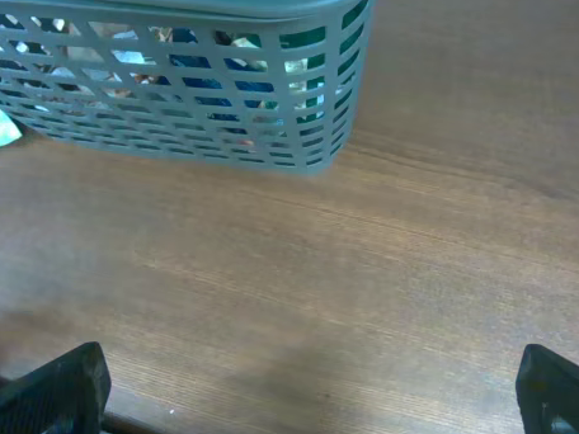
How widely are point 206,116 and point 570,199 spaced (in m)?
0.364

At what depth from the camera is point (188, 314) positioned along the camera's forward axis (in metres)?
0.418

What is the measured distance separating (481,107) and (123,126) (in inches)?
14.70

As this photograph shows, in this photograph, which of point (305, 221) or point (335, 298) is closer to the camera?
point (335, 298)

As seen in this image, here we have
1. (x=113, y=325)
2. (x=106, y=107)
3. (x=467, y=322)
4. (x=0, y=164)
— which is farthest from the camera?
(x=0, y=164)

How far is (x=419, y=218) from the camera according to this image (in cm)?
41.6

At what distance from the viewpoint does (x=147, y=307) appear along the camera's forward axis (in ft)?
1.396

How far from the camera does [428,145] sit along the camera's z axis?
442 millimetres

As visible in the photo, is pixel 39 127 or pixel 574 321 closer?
pixel 574 321

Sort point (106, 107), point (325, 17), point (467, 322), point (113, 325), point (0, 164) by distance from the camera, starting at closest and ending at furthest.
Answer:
point (325, 17) → point (106, 107) → point (467, 322) → point (113, 325) → point (0, 164)

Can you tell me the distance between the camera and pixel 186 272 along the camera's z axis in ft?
1.418

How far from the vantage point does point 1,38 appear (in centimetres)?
26.7

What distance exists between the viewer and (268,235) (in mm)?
433

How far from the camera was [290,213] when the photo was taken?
43.8 centimetres

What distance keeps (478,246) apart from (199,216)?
0.950 feet

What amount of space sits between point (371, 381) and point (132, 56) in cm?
32.7

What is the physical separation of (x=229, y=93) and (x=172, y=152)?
7.15 inches

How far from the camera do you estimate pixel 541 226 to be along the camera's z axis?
39.6 centimetres

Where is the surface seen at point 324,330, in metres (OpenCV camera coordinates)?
(0.034, 0.109, 0.394)

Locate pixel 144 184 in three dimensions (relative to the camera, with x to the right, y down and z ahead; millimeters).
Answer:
(-163, -37, 474)

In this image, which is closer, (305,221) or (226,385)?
(226,385)

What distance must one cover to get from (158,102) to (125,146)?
0.491ft

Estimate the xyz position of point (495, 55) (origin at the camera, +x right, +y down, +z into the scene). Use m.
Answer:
(0.243, -0.191, 0.467)
